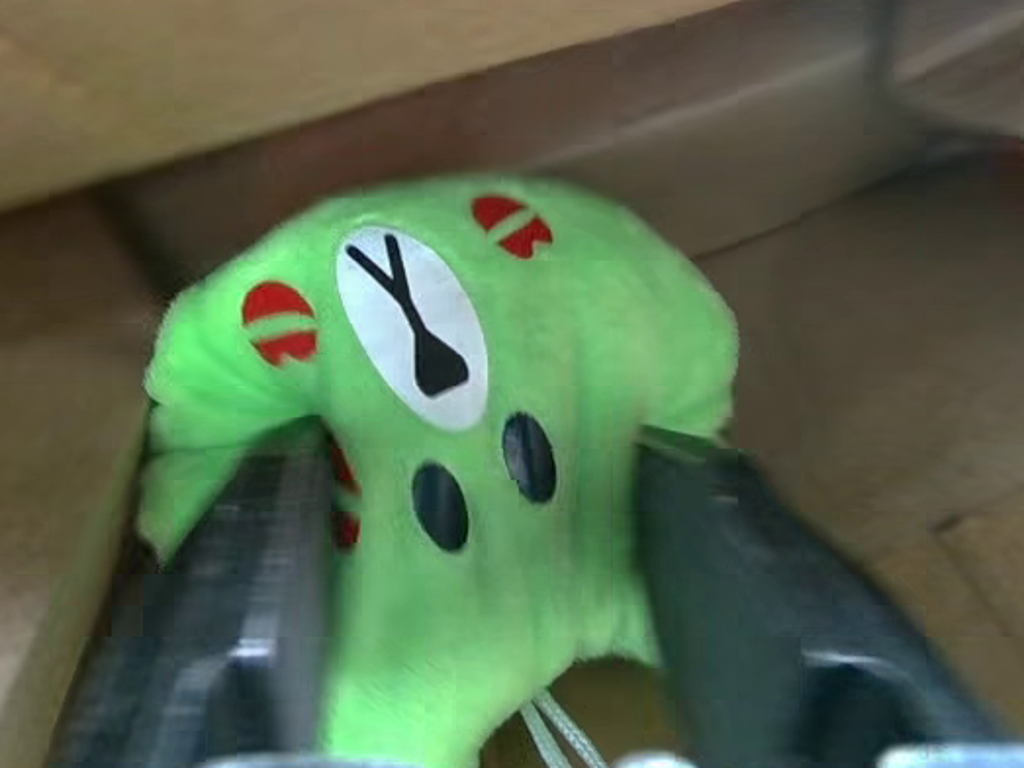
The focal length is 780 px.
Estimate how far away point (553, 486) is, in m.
0.09
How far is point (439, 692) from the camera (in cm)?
8.4
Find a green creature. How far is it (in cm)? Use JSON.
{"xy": [484, 334], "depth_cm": 9.2}
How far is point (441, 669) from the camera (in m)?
0.08
